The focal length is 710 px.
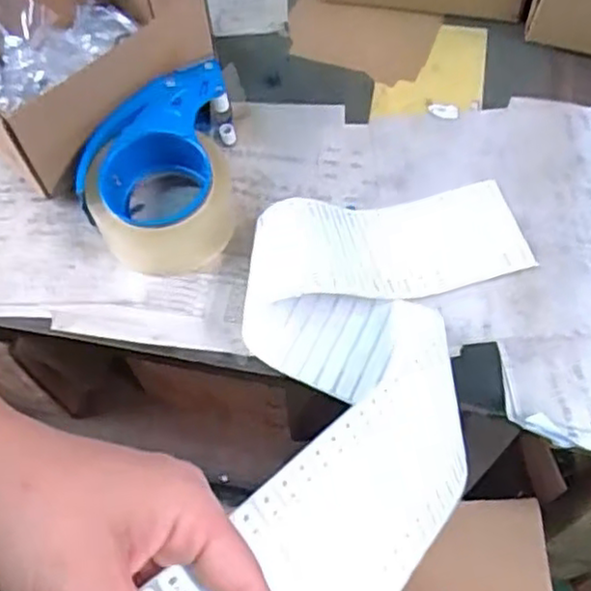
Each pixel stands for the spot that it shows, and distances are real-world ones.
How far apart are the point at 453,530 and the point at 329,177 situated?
35.8 cm

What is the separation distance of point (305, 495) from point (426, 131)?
0.371 m

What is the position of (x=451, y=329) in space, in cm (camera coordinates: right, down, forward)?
(11.1, 2.5, 49.8)

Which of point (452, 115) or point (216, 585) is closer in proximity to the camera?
point (216, 585)

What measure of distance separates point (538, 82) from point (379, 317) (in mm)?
264

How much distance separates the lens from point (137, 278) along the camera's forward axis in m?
0.530

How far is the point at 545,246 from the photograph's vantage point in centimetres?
52.7

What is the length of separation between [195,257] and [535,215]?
259 millimetres

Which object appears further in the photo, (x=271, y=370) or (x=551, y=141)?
(x=551, y=141)

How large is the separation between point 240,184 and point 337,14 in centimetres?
21.3

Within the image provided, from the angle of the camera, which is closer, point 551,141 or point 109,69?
point 109,69

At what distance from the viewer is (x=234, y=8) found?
2.167 feet

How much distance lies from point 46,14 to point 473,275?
0.394 metres

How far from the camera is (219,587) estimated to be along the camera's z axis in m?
0.257

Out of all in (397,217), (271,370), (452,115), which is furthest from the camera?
(452,115)

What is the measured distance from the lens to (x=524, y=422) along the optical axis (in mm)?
462

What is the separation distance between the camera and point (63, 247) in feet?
1.792

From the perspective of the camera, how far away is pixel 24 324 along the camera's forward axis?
514 millimetres

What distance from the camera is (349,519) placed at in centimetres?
32.5

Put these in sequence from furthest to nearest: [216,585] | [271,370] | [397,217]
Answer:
[397,217] > [271,370] > [216,585]

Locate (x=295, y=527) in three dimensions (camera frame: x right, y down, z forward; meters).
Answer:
(0.000, 0.100, 0.303)

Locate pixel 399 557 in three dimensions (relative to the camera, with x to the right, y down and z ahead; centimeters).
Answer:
(5.0, 12.6, 33.6)

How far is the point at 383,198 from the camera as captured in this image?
0.563m
